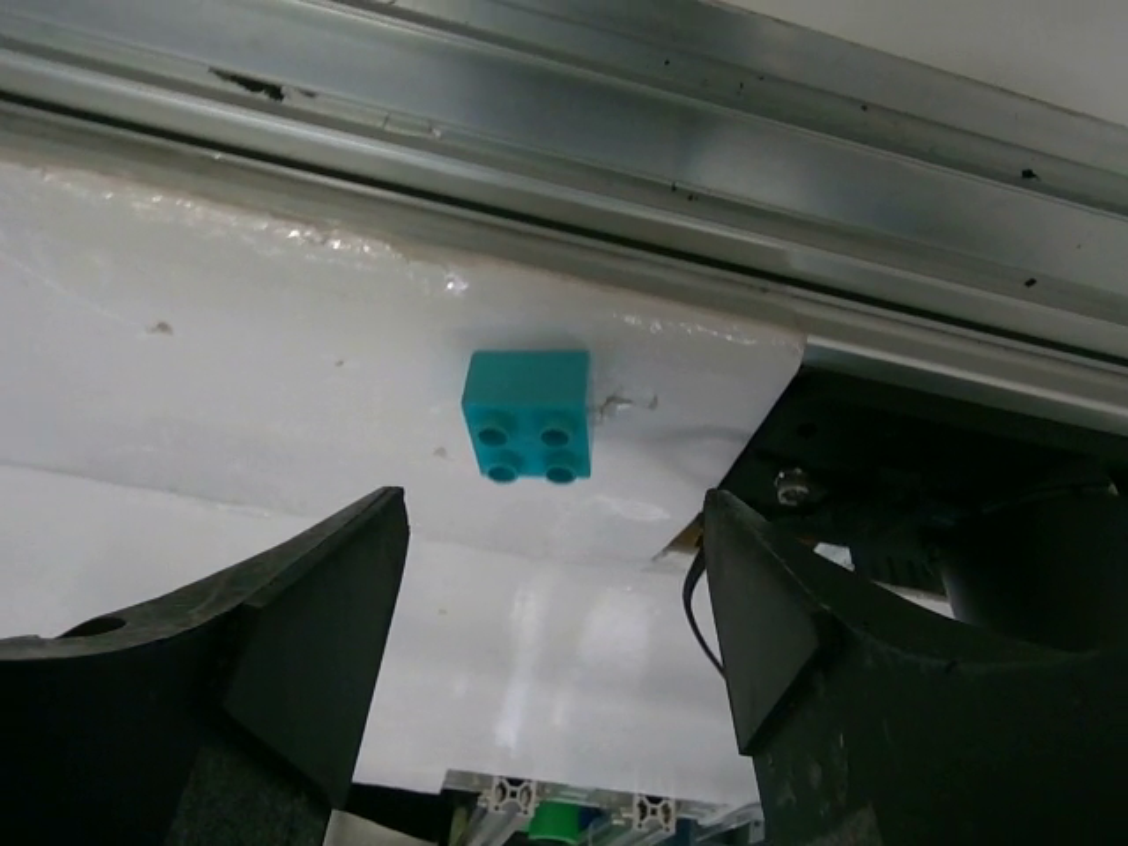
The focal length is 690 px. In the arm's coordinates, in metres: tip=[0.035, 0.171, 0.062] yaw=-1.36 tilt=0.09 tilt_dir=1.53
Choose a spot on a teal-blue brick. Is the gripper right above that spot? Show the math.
Teal-blue brick: pixel (526, 395)
Where the gripper would land: (568, 396)
Error right in the picture ≈ -0.010 m
Error up in the picture ≈ -0.001 m
Picture right, in the arm's axes = (cos(yaw), sin(yaw)) = (cos(-1.36), sin(-1.36)) = (0.209, -0.978)
Picture up, in the arm's axes = (-sin(yaw), cos(yaw)) = (0.978, 0.209)
Move = error right × picture right + error up × picture up = -0.010 × (0.209, -0.978) + (-0.001) × (0.978, 0.209) = (-0.003, 0.010) m
New position = tip + move = (0.035, 0.171) + (-0.003, 0.010) = (0.032, 0.181) m
Length of the move = √((-0.003)² + 0.010²) = 0.010 m
Lined up (within 0.02 m)? 0.010 < 0.02, so yes
